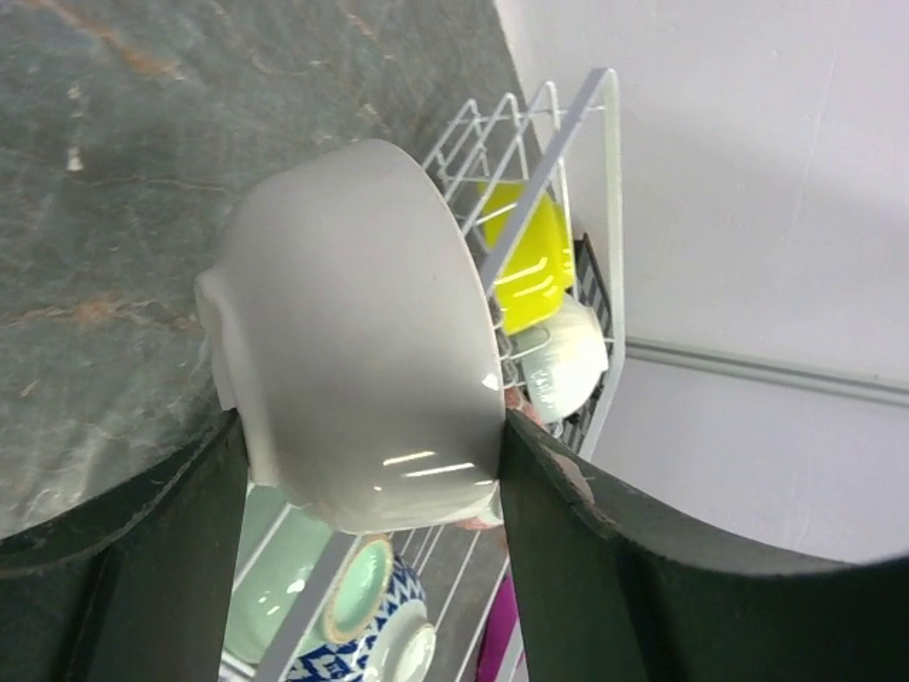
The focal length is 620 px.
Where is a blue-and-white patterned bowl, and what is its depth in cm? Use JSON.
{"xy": [389, 654], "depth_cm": 35.9}
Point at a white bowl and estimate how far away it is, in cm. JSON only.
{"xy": [343, 304], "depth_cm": 12.5}
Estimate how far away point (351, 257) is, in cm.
12.6
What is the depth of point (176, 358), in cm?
28.1
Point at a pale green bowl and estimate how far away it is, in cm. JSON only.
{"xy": [263, 597], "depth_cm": 25.7}
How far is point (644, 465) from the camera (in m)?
0.943
